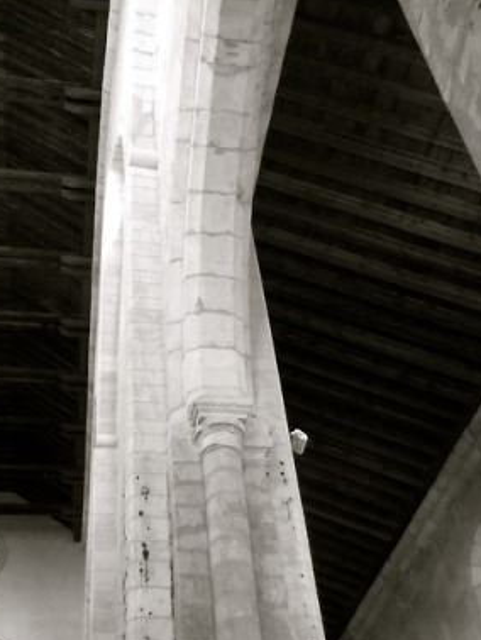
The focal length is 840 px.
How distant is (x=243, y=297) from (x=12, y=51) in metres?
6.52

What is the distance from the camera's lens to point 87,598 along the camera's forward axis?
6728mm

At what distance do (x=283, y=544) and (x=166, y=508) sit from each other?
2.56 ft

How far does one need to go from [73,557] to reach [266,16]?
11.3 m

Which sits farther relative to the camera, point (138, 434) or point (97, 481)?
point (97, 481)

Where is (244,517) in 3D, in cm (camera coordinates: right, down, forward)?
(2, 84, 353)

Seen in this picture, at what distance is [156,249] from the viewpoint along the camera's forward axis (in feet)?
18.3

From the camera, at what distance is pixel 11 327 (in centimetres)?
1271

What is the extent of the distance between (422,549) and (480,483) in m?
1.52

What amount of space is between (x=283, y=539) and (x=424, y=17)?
256 centimetres

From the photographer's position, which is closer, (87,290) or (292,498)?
(292,498)

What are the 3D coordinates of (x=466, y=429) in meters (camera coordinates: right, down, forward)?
(2.07, 1.00, 7.74)

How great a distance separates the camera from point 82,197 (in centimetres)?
1013

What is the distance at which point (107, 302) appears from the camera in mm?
7542

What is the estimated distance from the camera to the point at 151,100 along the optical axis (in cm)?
678

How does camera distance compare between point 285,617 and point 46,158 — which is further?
point 46,158

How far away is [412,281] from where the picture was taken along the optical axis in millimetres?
7114

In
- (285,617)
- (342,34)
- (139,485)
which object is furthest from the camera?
(342,34)

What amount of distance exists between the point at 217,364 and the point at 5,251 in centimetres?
681

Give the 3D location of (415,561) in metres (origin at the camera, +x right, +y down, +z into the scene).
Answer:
(1.94, 2.67, 9.30)

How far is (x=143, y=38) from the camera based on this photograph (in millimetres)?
7099

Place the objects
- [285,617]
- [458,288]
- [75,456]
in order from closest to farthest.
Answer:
[285,617] → [458,288] → [75,456]

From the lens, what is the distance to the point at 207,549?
11.5 ft
